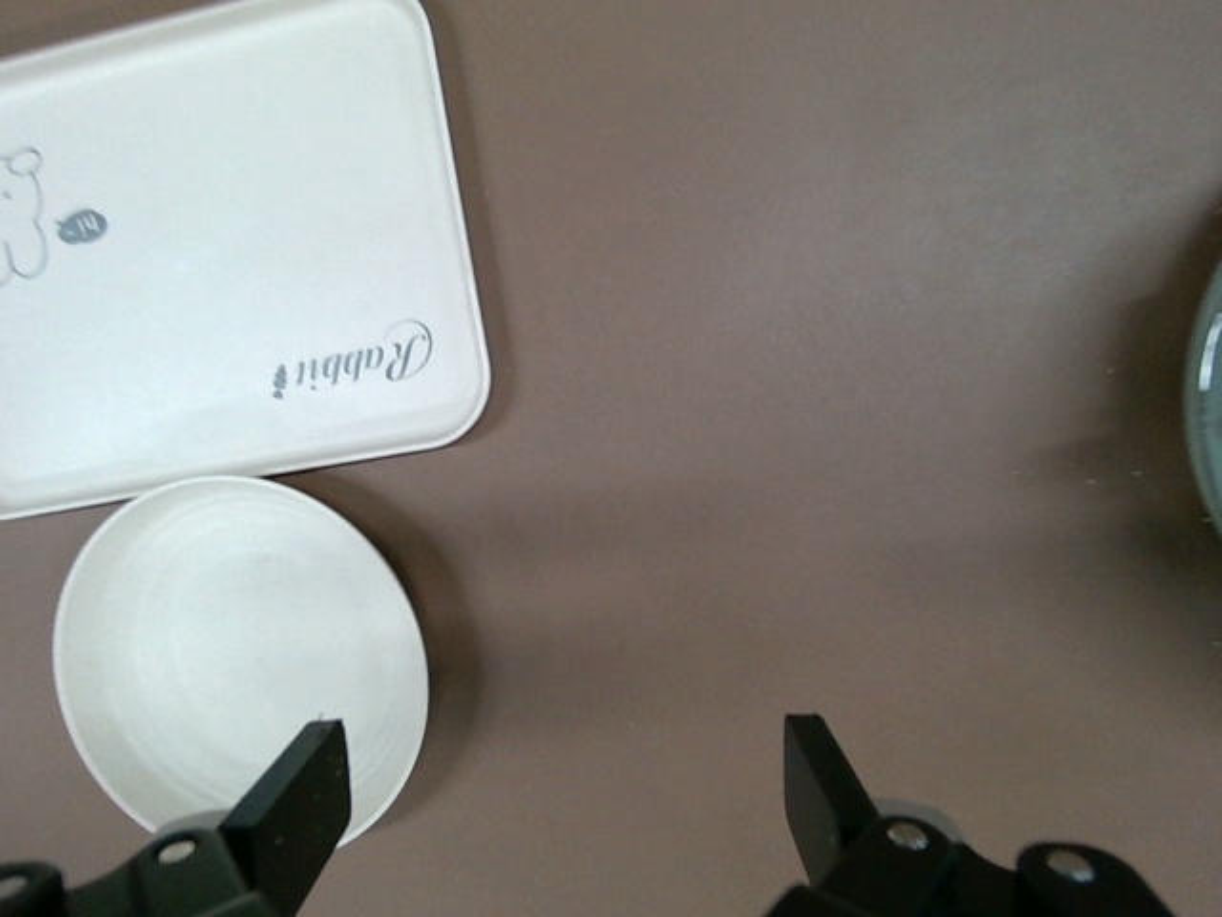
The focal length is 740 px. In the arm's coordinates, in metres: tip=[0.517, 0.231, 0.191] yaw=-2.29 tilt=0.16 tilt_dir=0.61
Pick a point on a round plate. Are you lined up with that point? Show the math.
Round plate: pixel (231, 616)
Going straight down, the gripper lands at: (650, 555)
Error right in the image ≈ -0.219 m
Error up in the image ≈ -0.035 m
Image right, in the arm's axes = (cos(yaw), sin(yaw)) = (cos(-2.29), sin(-2.29)) = (-0.659, -0.752)
Image up, in the arm's axes = (-sin(yaw), cos(yaw)) = (0.752, -0.659)
Move = error right × image right + error up × image up = -0.219 × (-0.659, -0.752) + (-0.035) × (0.752, -0.659) = (0.118, 0.188) m
New position = tip + move = (0.517, 0.231) + (0.118, 0.188) = (0.635, 0.419) m
Distance to move = √(0.118² + 0.188²) = 0.222 m
Lined up (within 0.02 m)? 0.222 ≥ 0.02, so no
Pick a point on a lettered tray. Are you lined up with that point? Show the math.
Lettered tray: pixel (239, 281)
Going straight down, the gripper lands at: (650, 555)
Error right in the image ≈ -0.204 m
Error up in the image ≈ 0.135 m
Image right, in the arm's axes = (cos(yaw), sin(yaw)) = (cos(-2.29), sin(-2.29)) = (-0.659, -0.752)
Image up, in the arm's axes = (-sin(yaw), cos(yaw)) = (0.752, -0.659)
Move = error right × image right + error up × image up = -0.204 × (-0.659, -0.752) + 0.135 × (0.752, -0.659) = (0.236, 0.064) m
New position = tip + move = (0.517, 0.231) + (0.236, 0.064) = (0.753, 0.295) m
Distance to move = √(0.236² + 0.064²) = 0.245 m
Lined up (within 0.02 m)? 0.245 ≥ 0.02, so no
